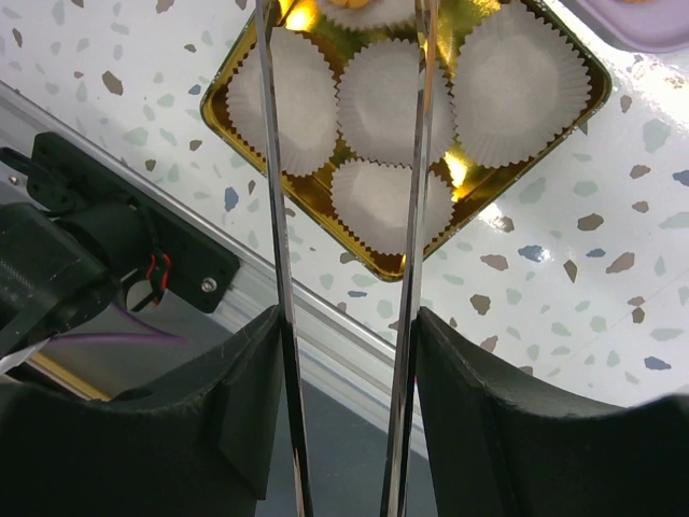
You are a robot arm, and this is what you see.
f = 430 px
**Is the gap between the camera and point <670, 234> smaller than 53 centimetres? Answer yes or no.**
Yes.

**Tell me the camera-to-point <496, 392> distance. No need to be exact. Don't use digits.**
Seven centimetres.

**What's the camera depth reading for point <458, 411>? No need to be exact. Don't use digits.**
Nine centimetres.

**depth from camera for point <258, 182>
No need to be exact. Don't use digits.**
Thirty-three centimetres.

